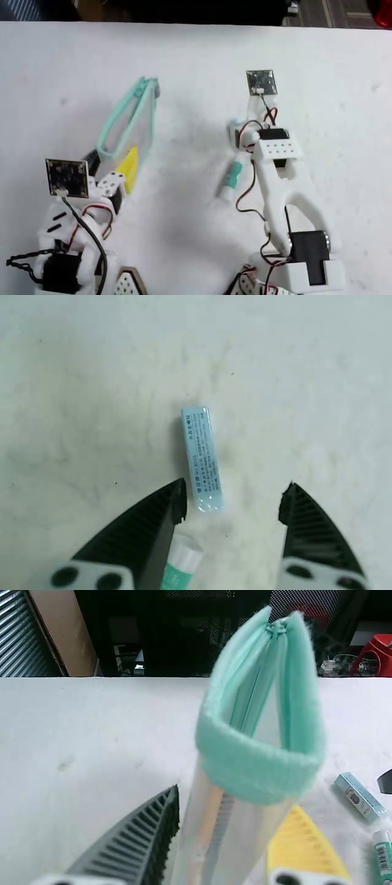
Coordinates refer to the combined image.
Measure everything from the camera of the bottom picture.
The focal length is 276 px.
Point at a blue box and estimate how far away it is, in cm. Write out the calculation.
Location: (360, 798)
Edges: (352, 804), (367, 790)
Apparent size = sqrt((367 - 352)^2 + (804 - 790)^2) = 21 px
Physical size: about 2.1 cm
Depth = focal length * physical size / apparent size = 276 * 2.1 / 21 = 27.6 cm
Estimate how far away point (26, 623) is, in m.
0.814
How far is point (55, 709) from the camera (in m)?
0.409
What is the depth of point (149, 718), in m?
0.404
